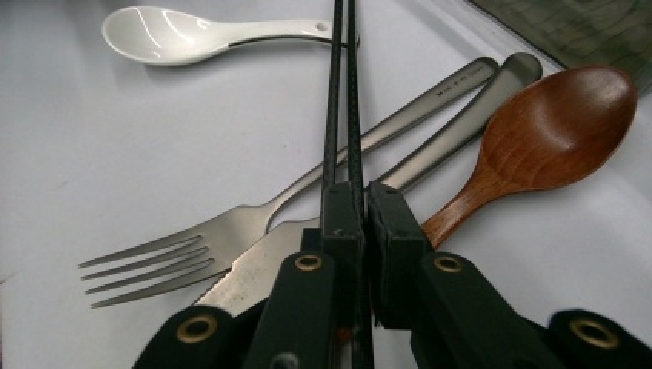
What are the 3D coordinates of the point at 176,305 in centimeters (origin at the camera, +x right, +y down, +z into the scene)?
(-5.6, 4.5, 12.4)

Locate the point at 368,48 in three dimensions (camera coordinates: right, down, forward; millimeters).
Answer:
(23, -73, 179)

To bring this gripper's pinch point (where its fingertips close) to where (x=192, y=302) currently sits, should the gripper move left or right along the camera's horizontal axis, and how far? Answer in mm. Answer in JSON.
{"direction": "left", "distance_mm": 58}

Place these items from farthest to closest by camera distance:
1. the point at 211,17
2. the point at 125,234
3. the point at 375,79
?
the point at 211,17 > the point at 375,79 > the point at 125,234

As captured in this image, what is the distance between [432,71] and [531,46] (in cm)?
5.0

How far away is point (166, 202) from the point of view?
5.75 inches

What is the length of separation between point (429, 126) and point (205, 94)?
116 millimetres

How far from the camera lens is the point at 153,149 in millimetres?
162

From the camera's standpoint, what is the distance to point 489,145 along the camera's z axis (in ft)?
0.425

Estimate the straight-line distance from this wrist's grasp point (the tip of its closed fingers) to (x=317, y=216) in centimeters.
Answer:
2.6

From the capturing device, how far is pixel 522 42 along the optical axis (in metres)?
0.167

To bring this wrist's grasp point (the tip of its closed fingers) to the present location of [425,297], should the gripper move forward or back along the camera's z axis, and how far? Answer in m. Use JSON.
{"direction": "back", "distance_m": 0.049}

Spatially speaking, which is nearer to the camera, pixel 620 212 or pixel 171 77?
pixel 620 212

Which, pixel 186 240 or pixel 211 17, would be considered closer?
pixel 186 240

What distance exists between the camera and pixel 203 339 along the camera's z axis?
0.175ft

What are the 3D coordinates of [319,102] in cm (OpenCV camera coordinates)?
(-0.3, -4.0, 16.4)

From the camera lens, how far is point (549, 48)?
156 mm

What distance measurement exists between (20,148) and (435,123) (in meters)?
0.209

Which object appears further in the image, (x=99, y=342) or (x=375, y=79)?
(x=375, y=79)

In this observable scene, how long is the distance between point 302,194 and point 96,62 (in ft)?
0.535

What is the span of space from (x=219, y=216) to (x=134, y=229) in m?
0.037

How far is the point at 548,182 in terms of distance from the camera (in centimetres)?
12.1

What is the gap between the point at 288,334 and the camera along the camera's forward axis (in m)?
0.049

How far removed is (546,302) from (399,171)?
6.7 centimetres

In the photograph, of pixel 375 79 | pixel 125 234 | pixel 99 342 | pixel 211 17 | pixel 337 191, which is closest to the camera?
pixel 337 191

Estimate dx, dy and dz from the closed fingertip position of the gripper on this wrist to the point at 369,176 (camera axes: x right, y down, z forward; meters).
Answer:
(0.010, -0.010, 0.027)

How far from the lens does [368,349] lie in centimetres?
7.4
